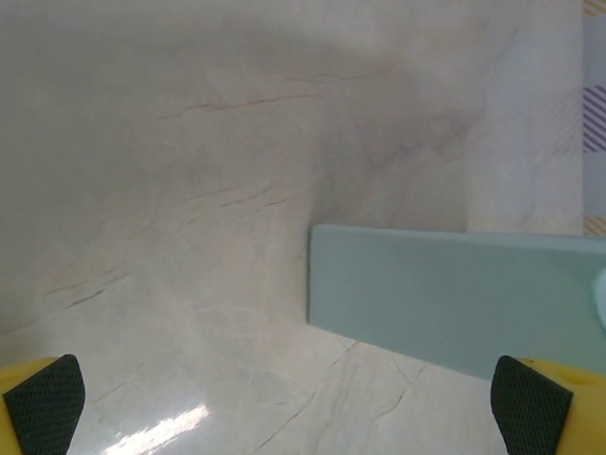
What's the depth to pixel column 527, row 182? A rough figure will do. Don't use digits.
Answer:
Thirty-seven centimetres.
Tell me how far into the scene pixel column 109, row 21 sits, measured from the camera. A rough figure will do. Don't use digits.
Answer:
Eleven centimetres.
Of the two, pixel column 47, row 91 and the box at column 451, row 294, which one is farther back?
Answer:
The box at column 451, row 294.
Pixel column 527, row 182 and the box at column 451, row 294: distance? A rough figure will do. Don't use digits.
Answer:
Twenty-nine centimetres.
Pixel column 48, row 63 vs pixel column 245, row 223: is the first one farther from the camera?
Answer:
No.
